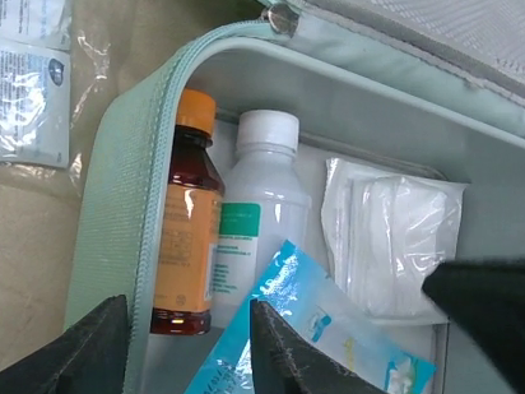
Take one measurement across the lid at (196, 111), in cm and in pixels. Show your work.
Physical size ≈ 1.5 cm
Edge pixels: (192, 127), (203, 93)
Size in the image = √((203 − 192)² + (127 − 93)²) = 36 px
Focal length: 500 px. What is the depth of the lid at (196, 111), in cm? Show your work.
Depth = focal length × physical size ÷ size in the image = 500 × 1.5 ÷ 36 = 20.8 cm
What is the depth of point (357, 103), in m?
0.22
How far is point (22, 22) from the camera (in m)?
0.20
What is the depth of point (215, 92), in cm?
21.9
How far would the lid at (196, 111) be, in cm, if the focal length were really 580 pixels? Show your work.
Depth = focal length × physical size ÷ size in the image = 580 × 1.5 ÷ 36 = 24.2 cm
